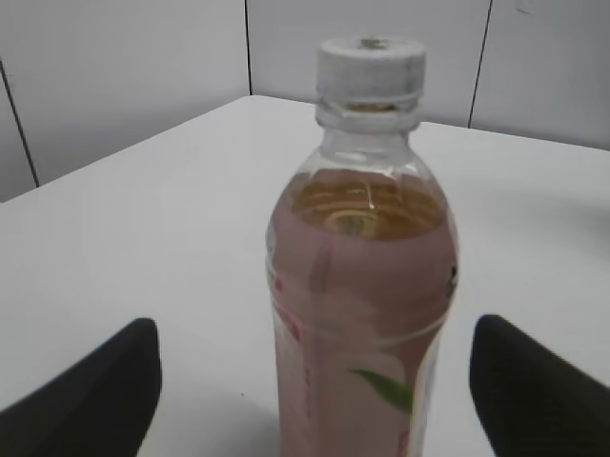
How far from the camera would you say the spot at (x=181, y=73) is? about 73 cm
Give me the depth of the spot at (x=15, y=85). about 53 cm
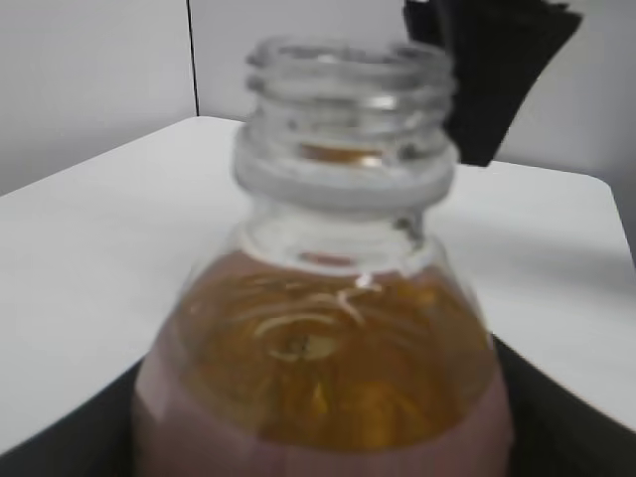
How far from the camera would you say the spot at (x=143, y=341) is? about 30 cm
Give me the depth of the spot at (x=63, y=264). about 36 cm
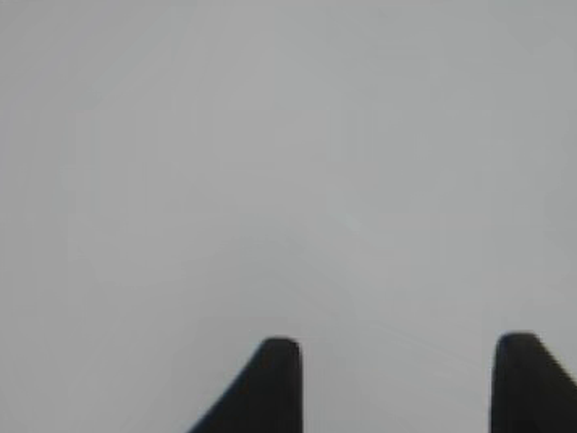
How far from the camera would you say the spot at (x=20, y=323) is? about 47 cm
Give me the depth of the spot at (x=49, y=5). about 69 cm
